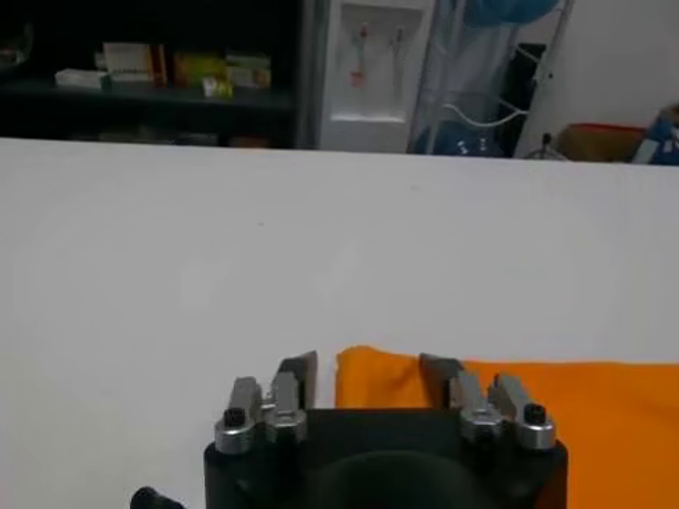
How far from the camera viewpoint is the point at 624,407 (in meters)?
0.223

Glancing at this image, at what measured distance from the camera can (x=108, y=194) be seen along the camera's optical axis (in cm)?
33.5

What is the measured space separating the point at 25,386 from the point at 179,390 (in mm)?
67

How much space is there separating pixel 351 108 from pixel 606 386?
130.2 cm

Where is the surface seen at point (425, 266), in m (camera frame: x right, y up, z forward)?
(0.057, -0.008, 0.303)

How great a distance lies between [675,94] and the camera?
6.400 feet

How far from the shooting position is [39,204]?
317 millimetres

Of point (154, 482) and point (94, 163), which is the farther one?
point (94, 163)

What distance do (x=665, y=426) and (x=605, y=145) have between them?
208.1 centimetres

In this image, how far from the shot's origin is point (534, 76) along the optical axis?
153.7 cm

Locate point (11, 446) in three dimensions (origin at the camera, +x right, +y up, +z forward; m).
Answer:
(-0.132, -0.077, 0.183)

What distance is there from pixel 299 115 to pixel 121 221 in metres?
1.408

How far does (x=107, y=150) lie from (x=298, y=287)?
9.08 inches

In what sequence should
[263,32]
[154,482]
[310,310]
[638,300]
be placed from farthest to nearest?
[263,32] → [638,300] → [310,310] → [154,482]

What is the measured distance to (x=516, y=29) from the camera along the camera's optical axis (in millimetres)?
1671

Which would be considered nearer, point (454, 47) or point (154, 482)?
point (154, 482)

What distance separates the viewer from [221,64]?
1513 mm

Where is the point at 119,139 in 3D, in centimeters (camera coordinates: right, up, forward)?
(-78.4, 41.2, 163.2)

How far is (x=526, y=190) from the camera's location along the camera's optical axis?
40.4 centimetres

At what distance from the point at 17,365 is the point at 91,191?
159mm

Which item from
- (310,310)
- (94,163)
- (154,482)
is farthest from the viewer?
(94,163)

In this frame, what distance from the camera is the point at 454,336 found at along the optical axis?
0.253 m
